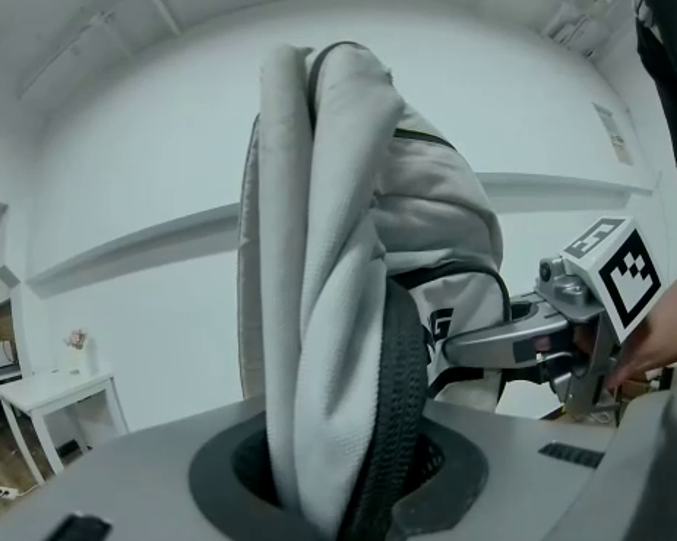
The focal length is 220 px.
### how far away is the spot at 505,163 from the camera in this shot
82.1 centimeters.

### Please estimate how far the spot at 186,281 lies from the spot at 142,373.
60.5 centimeters.

### From where this photo was taken, how far away is the spot at 186,281?
91.2 centimeters.

### What's the distance to the spot at 186,290 from the camera position?
90.9 centimeters.

### Assess if the spot at 284,462 is at a larger distance from the camera than the spot at 228,285.
No.

